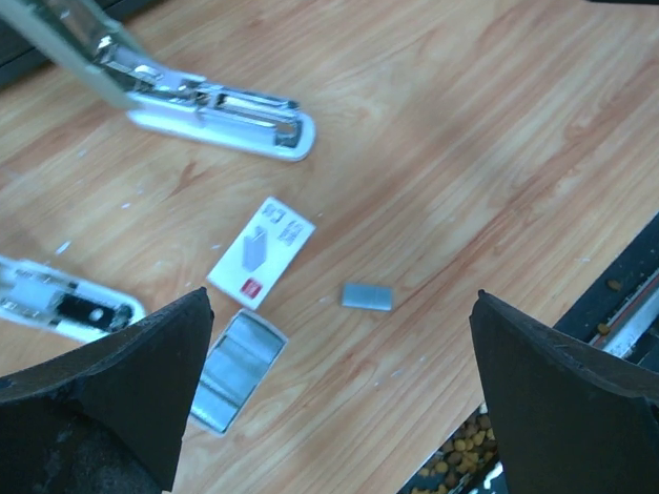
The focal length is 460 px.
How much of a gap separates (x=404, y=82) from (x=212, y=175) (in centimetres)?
13.4

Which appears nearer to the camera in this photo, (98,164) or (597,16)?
(98,164)

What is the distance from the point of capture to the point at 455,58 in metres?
0.297

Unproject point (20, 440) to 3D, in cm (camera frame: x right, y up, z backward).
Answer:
(-4.2, -2.6, -6.2)

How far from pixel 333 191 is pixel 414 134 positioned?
6.5cm

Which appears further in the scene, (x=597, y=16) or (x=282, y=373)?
(x=597, y=16)

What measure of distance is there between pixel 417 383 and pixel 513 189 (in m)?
0.132

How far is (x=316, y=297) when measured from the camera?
9.83 inches

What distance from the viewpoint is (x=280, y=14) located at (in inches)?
11.52

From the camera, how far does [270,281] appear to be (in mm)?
233

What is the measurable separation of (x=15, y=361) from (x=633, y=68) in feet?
1.378

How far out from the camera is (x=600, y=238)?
0.900ft

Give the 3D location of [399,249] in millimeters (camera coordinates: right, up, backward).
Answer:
(41, -2, -261)

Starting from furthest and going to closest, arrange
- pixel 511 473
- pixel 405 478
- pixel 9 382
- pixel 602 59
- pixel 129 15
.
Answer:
pixel 602 59
pixel 129 15
pixel 405 478
pixel 511 473
pixel 9 382

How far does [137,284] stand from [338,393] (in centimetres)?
12.1

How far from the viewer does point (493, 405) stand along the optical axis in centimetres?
12.6

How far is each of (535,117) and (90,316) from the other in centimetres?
28.6

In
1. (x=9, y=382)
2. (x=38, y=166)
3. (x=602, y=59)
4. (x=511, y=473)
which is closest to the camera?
(x=9, y=382)

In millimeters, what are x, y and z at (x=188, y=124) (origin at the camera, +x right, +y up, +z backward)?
(-78, 68, -254)

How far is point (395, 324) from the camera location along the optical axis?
250 mm

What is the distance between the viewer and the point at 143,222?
25.1cm

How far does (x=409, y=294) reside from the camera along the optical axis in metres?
0.255
